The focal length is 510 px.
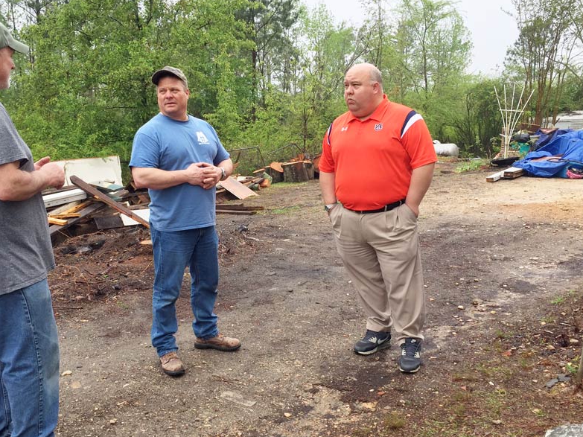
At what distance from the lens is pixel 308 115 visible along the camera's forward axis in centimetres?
1850

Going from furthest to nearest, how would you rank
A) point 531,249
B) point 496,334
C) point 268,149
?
1. point 268,149
2. point 531,249
3. point 496,334

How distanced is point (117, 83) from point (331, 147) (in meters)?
9.42

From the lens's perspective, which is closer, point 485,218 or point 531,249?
point 531,249

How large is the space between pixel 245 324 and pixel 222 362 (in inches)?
32.2

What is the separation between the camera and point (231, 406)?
3157mm

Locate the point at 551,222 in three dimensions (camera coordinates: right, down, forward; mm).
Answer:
(4120, 60, 8424)

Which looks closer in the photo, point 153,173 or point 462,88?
point 153,173

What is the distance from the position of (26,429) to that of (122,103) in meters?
11.2

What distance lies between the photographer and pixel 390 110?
3473 mm

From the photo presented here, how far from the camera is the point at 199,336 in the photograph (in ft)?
13.0

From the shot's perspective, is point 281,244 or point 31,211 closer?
point 31,211

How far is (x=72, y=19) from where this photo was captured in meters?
12.1

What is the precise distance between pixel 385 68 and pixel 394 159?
2305 cm

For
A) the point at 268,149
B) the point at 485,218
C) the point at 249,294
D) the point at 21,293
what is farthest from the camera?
the point at 268,149

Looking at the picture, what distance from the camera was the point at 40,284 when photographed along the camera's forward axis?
2.39m

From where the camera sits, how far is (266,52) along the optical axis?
3150 centimetres

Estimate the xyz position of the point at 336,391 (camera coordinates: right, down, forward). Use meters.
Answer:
(0.29, 1.12, 3.35)

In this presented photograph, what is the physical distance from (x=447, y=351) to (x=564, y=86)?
944 inches

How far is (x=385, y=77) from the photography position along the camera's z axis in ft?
85.9

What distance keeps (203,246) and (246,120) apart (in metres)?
16.1

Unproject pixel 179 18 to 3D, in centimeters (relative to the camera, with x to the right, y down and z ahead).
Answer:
(-281, -498, 1276)

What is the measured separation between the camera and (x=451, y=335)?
13.8ft
